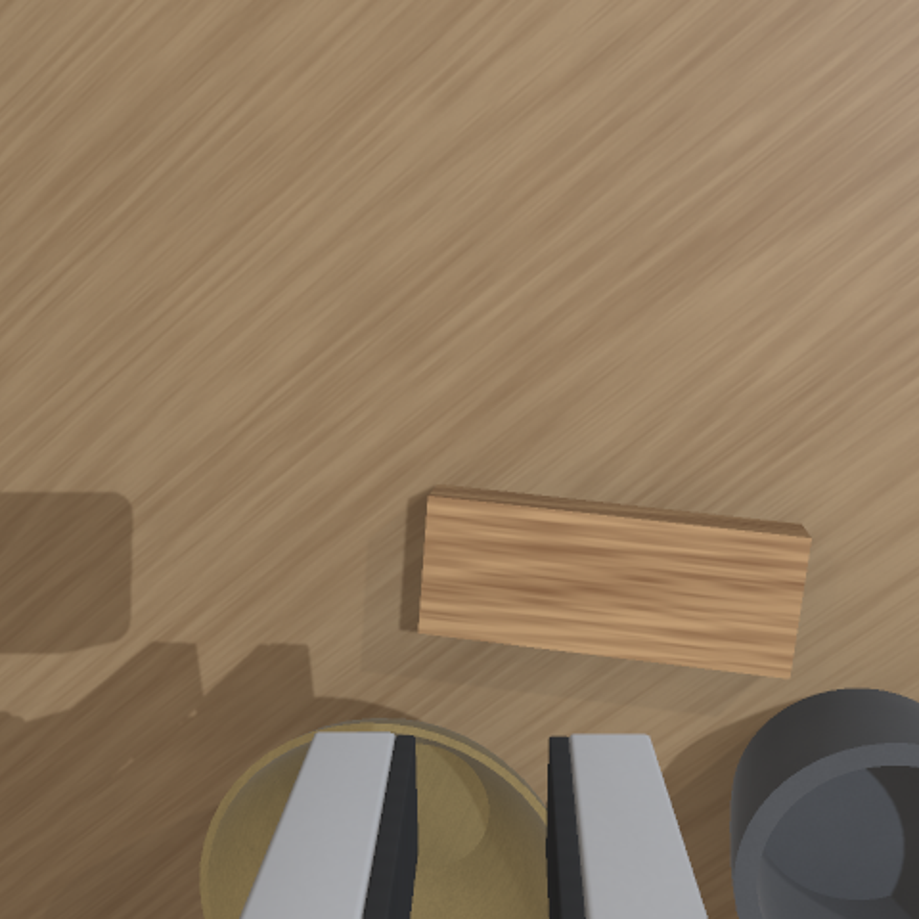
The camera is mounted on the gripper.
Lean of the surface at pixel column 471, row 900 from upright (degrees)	36
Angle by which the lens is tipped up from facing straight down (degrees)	15
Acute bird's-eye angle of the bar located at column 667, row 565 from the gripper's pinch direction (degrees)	4
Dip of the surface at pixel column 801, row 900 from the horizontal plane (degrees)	82
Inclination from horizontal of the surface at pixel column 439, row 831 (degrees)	0
